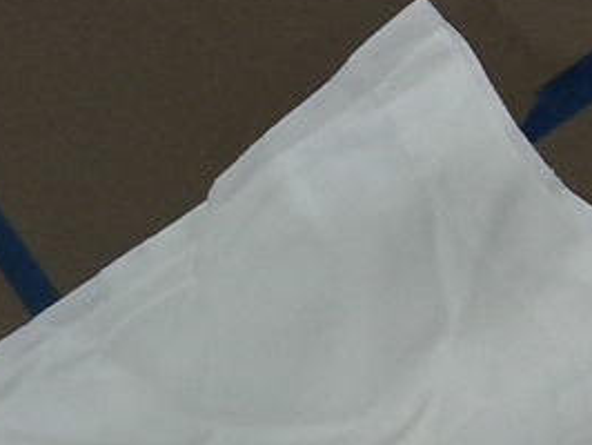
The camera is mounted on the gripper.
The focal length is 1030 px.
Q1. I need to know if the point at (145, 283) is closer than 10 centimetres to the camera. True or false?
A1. False.

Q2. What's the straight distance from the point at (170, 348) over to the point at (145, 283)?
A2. It comes to 1.8 centimetres.

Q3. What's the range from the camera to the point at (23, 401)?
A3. Somewhere near 28.0 centimetres.

